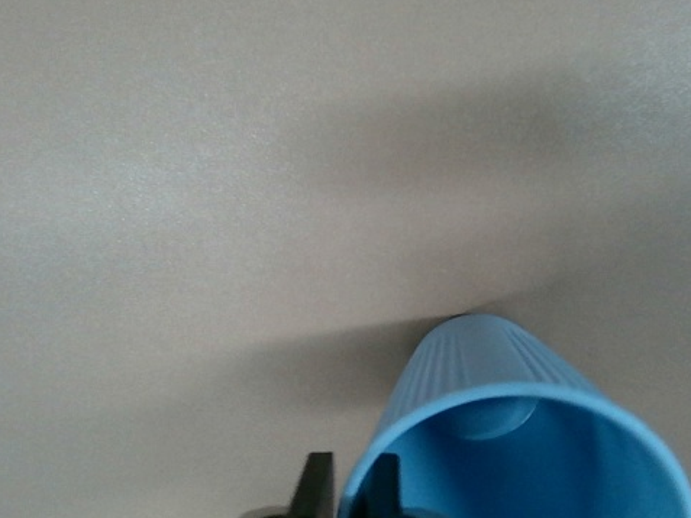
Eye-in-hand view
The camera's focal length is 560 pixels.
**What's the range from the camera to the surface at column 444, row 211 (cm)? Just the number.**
21.1

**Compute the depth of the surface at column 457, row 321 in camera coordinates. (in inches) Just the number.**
8.2

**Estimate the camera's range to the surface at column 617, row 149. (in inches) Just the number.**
8.0

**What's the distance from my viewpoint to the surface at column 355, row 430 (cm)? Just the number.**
22.7

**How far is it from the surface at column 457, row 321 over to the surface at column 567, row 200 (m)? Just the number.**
0.062

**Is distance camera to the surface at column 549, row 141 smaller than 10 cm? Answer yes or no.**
No.

